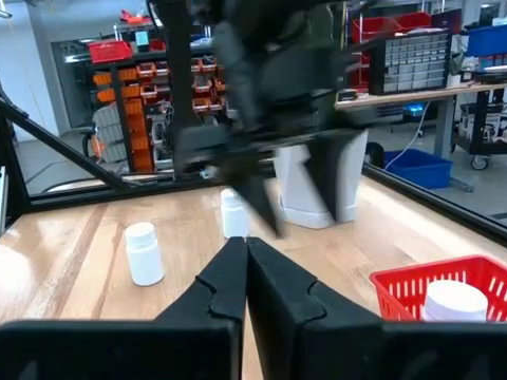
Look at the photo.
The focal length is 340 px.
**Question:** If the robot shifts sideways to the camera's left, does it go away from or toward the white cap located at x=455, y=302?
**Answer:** away from

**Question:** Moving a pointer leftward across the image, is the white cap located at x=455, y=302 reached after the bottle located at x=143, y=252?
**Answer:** no

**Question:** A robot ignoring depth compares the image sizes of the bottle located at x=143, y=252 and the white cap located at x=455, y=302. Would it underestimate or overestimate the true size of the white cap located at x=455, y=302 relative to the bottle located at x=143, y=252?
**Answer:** overestimate

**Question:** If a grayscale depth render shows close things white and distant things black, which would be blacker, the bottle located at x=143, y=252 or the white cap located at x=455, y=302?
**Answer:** the bottle

